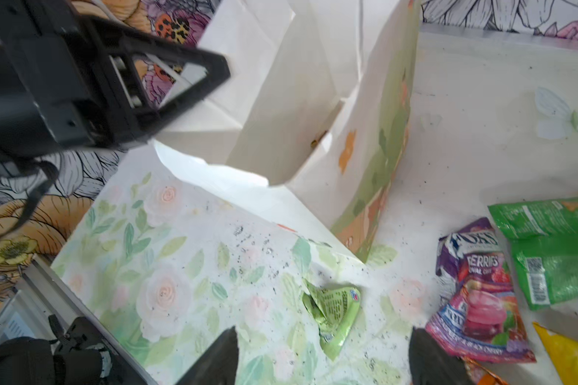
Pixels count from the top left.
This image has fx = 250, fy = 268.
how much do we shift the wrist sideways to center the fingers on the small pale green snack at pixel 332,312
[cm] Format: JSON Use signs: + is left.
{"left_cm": -1.5}
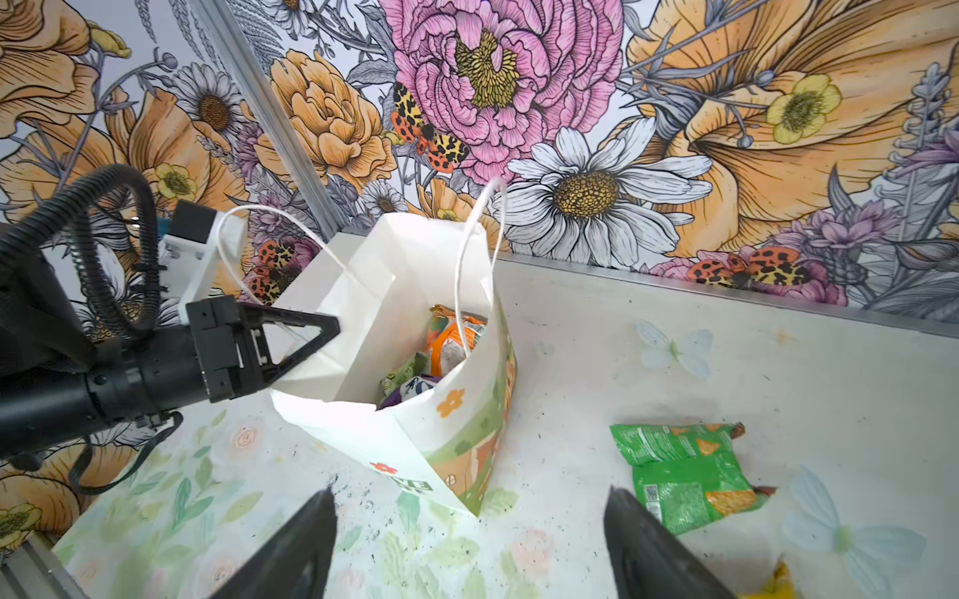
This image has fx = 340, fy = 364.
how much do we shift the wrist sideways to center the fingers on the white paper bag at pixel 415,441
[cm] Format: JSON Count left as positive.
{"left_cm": 3.9}
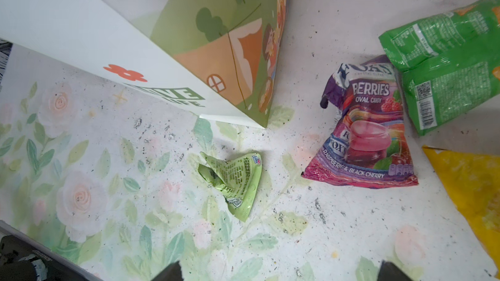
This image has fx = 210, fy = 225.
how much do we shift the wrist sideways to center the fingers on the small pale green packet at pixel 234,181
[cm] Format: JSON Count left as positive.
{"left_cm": 5.4}
